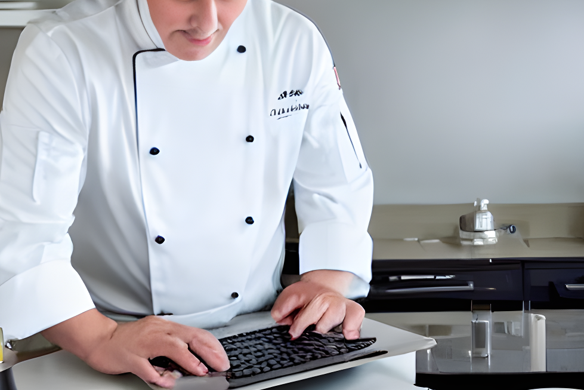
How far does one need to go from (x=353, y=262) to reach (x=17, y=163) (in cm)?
65

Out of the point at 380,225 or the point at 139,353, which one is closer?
the point at 139,353

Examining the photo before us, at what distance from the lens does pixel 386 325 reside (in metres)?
1.24

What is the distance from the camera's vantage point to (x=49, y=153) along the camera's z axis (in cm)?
128

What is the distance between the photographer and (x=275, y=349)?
1.03m

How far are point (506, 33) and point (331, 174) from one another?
68.4 inches

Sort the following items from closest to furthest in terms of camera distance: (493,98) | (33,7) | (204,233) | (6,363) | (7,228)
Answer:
(6,363) < (7,228) < (204,233) < (33,7) < (493,98)

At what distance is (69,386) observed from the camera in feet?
3.52

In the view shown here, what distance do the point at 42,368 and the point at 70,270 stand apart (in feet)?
0.50

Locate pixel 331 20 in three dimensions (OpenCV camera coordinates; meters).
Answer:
(0.16, -0.72, 3.02)

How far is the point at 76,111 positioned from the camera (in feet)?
4.37

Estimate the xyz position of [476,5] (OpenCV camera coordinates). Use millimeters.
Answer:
(759, -779, 2988)

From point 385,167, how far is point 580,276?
910mm

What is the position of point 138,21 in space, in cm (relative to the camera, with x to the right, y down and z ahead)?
(-28, -32, 138)

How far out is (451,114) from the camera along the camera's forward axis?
305 centimetres

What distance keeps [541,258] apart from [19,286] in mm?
1892

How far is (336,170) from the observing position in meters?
1.58

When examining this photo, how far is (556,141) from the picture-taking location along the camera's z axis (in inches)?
119

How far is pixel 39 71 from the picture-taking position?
52.0 inches

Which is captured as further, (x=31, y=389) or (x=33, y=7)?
(x=33, y=7)

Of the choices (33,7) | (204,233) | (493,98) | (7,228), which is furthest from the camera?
(493,98)

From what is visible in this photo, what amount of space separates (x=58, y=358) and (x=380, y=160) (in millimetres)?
2055

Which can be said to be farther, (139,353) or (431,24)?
(431,24)
